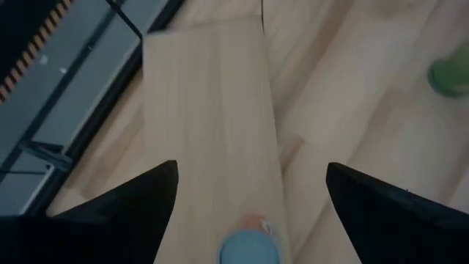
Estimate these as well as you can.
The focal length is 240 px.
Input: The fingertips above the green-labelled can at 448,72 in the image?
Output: No.
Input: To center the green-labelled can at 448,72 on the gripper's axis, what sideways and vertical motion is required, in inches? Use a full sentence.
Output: The sideways and vertical offset from the gripper's axis to the green-labelled can at 448,72 is 11.2 in right and 1.0 in up.
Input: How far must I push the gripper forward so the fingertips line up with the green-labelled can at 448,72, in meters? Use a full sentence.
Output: Measured along the approach axis, the fingertips are short of the green-labelled can at 448,72 by 0.240 m.
